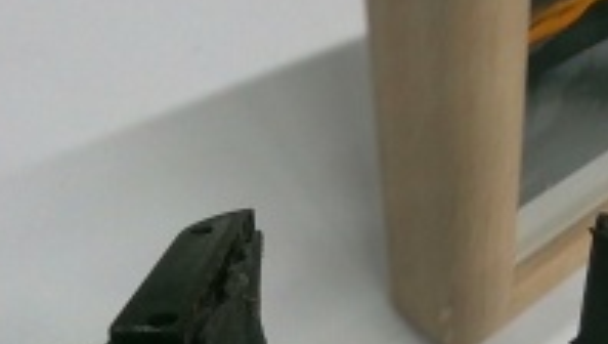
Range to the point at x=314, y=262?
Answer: Depth: 187 millimeters.
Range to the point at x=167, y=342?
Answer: Depth: 70 millimeters.
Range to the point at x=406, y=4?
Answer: Depth: 126 millimeters.
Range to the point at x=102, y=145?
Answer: Depth: 208 millimeters.
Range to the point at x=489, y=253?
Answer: Depth: 149 millimeters.
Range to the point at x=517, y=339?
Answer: Depth: 176 millimeters.
